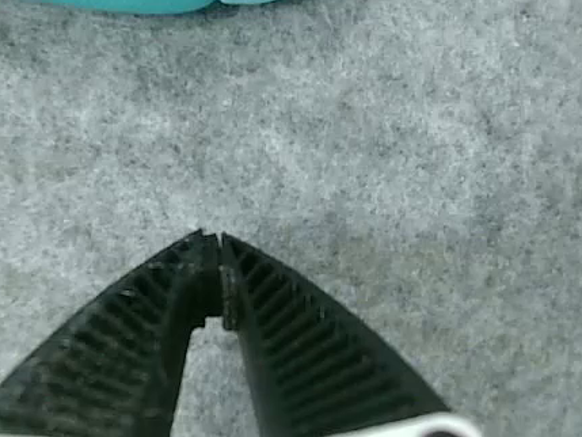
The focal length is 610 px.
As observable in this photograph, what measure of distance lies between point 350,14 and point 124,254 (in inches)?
2.99

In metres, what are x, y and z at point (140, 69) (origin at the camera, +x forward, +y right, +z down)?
(0.139, -0.035, -0.034)

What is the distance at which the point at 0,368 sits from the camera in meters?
0.14

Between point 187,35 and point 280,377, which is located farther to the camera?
point 187,35

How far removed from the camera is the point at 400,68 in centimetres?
14.2

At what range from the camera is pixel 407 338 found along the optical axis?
0.14 meters

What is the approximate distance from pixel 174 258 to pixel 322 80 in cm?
5.4

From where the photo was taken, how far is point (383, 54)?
142 mm

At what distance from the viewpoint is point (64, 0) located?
0.12 metres

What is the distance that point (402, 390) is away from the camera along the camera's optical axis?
0.09m

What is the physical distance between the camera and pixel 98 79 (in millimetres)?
138

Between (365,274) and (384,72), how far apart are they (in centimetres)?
4.7

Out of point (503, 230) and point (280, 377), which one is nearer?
point (280, 377)

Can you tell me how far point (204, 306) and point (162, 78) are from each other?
0.178ft

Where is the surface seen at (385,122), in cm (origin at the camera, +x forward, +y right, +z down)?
(14.2, 2.2, -2.2)

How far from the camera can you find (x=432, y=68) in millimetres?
142

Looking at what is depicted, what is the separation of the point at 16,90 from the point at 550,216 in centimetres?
12.5

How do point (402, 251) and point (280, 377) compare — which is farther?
point (402, 251)

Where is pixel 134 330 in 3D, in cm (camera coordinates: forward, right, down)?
(9.9, -2.5, 1.8)

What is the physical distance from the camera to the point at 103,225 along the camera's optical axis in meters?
0.14
